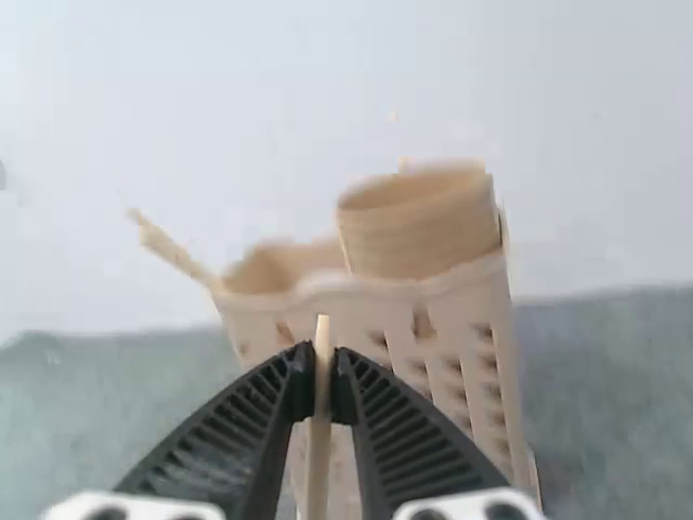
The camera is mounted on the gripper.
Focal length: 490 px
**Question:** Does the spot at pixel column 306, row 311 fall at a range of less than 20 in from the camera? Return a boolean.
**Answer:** True

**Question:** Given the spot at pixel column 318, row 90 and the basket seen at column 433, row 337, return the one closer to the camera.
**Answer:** The basket seen at column 433, row 337.

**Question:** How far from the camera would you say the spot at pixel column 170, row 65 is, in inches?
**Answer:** 19.4 in.

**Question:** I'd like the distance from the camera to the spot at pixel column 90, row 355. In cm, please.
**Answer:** 57.4 cm.

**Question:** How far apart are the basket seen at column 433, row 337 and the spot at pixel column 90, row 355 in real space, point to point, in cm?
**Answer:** 50.1 cm.

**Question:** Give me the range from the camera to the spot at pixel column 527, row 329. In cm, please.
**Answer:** 41.4 cm.

